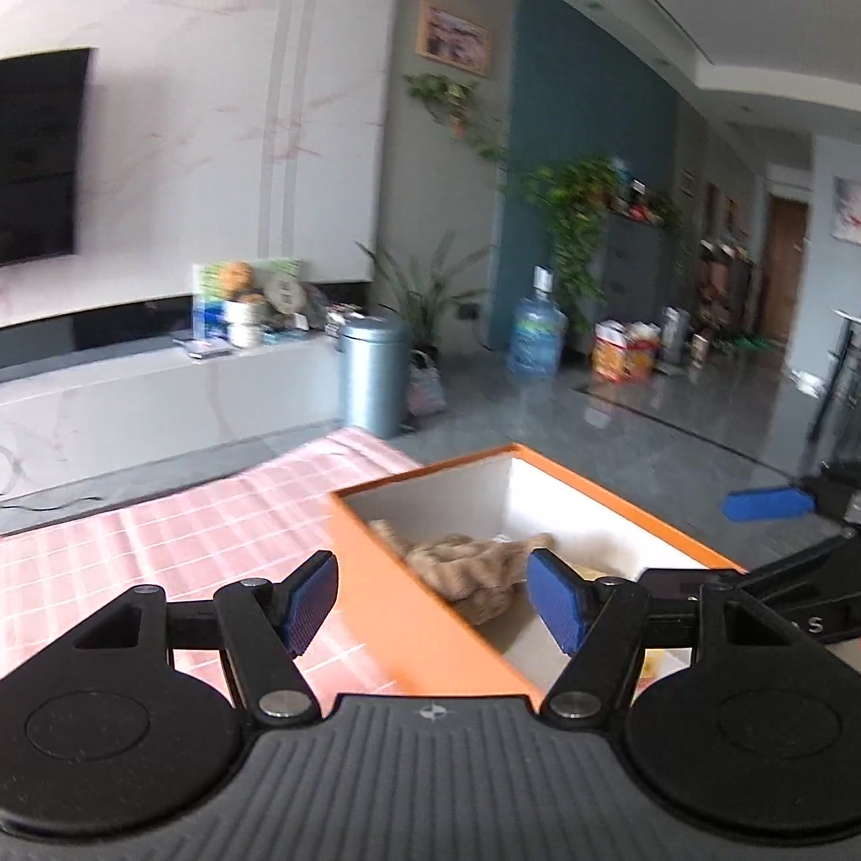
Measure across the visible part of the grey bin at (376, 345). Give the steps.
Real size ≈ 23.1 cm
Edge pixels: (341, 378), (409, 376)
Apparent size = √((409 − 341)² + (378 − 376)²) = 68 px
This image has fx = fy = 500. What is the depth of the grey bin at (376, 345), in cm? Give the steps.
Depth = focal length × real size ÷ apparent size = 500 × 23.1 ÷ 68 = 169.9 cm
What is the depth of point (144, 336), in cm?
147.3
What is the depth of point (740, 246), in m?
4.53
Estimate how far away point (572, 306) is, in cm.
268.1
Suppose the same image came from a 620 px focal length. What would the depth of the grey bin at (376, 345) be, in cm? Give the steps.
Depth = focal length × real size ÷ apparent size = 620 × 23.1 ÷ 68 = 210.6 cm
